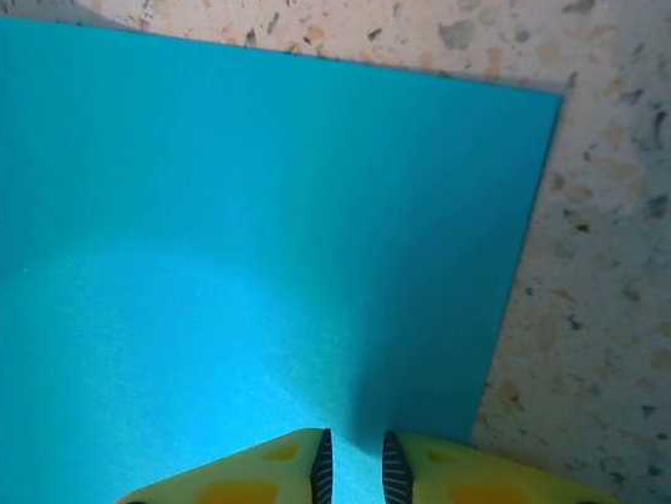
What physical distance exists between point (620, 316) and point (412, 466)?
0.036 meters

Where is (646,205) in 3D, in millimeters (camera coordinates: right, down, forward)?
(36, -5, 55)

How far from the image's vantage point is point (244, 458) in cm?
7.5

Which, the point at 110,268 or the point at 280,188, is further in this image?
the point at 110,268

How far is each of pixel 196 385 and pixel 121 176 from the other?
4.8cm

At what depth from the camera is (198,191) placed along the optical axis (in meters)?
0.094

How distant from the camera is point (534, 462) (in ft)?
0.243

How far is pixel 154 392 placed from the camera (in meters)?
0.118

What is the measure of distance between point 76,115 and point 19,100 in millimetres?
21

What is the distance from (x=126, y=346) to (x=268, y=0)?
0.085 m

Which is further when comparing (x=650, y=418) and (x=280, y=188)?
(x=280, y=188)

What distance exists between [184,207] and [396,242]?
0.149 ft

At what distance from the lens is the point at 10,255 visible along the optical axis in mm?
133

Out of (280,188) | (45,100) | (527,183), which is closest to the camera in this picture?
(527,183)

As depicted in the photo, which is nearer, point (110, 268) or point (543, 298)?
point (543, 298)

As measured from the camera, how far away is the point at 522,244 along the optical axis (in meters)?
0.065

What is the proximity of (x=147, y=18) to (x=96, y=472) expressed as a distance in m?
0.123

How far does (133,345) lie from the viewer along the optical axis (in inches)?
4.61

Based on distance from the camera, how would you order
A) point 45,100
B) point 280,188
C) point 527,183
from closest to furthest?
point 527,183
point 280,188
point 45,100

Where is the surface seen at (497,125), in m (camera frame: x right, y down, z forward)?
(0.021, -0.016, 0.062)

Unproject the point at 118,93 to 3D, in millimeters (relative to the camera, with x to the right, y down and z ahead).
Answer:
(-43, -31, 99)

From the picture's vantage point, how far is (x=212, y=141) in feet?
0.293

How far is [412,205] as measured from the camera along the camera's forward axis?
7.1cm
